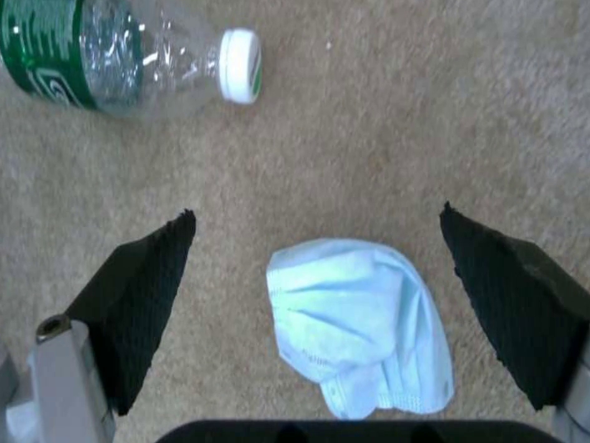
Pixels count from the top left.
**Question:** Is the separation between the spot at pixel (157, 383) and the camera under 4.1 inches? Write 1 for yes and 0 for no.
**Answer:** 0

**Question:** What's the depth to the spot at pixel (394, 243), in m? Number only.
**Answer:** 0.207

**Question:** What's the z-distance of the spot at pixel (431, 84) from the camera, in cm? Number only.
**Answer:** 19.1

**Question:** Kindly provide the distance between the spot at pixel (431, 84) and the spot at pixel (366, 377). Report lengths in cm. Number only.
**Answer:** 14.5

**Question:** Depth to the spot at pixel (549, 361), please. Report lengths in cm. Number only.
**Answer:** 7.6

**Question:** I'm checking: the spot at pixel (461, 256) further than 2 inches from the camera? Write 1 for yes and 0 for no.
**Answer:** 1

